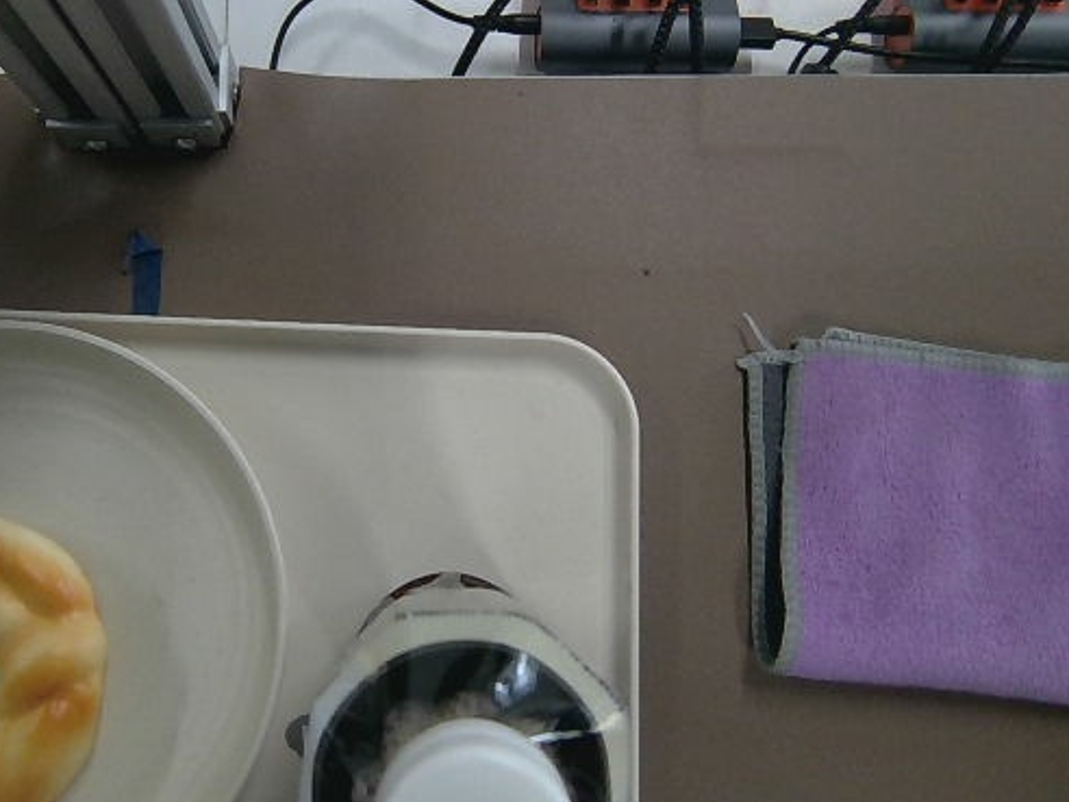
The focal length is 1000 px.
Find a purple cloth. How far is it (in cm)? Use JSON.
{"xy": [944, 524], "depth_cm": 34.4}
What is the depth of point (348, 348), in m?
0.366
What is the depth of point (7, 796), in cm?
31.1
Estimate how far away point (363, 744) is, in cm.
18.8
